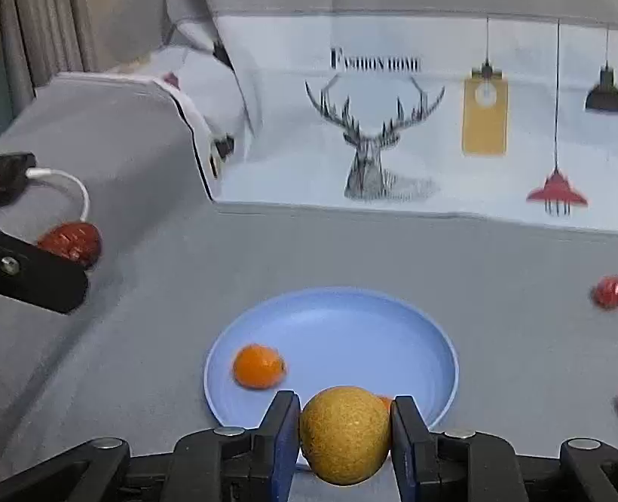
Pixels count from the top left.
Who's closer to the camera, point [475, 37] or the tan round fruit @ [344, 434]? Answer in JSON. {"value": "tan round fruit @ [344, 434]"}
Which of the two, point [480, 331] or point [612, 469], is further from the camera? Answer in JSON. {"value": "point [480, 331]"}
Find the distance between point [558, 424] and the camera. (in centimetres) Answer in JSON. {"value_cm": 38.7}
